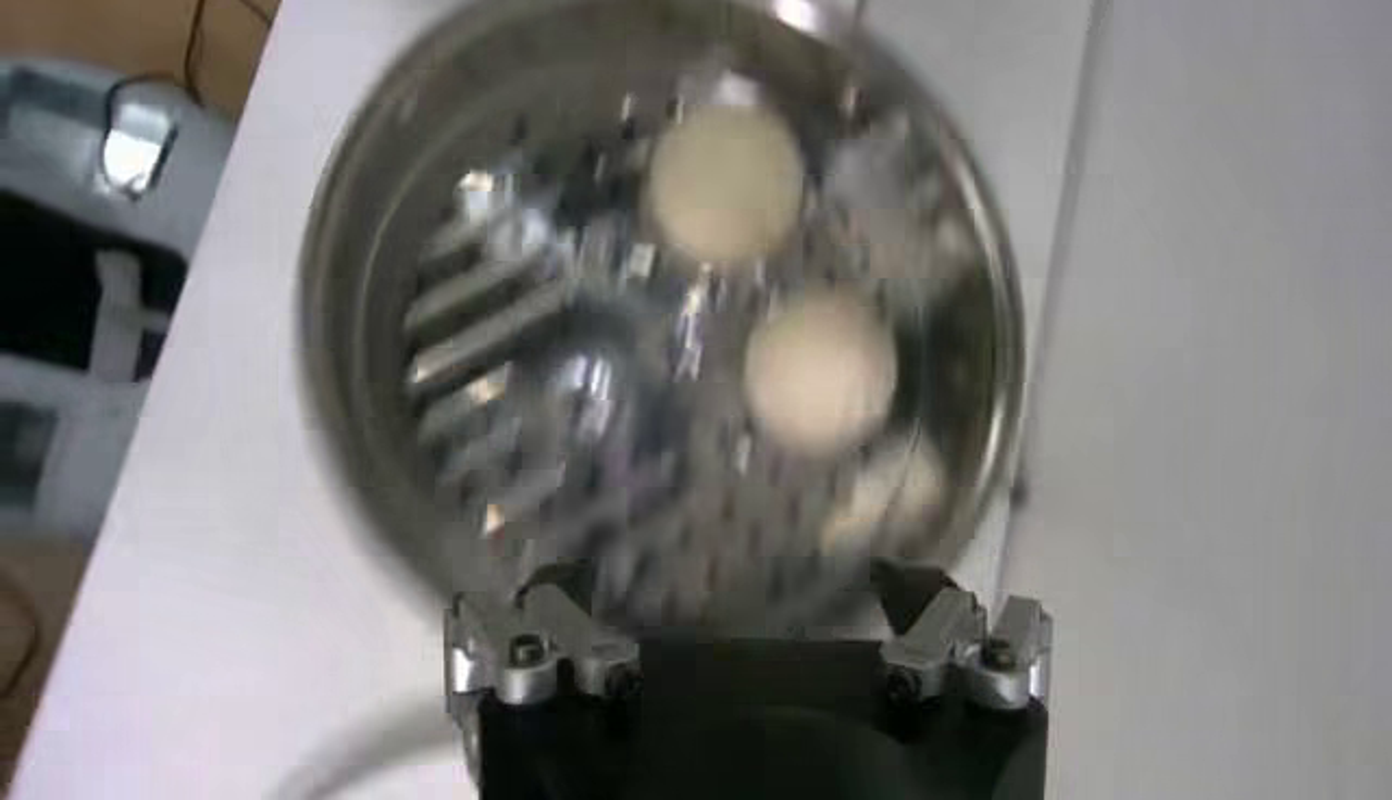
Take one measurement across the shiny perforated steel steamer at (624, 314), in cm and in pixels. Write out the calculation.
Real size ≈ 28.8 cm
Endpoints: (301, 314), (1018, 314)
Size in pixels = 1018 - 301 = 717 px
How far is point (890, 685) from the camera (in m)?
0.149
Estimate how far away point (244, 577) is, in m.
0.425
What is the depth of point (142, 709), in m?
0.407
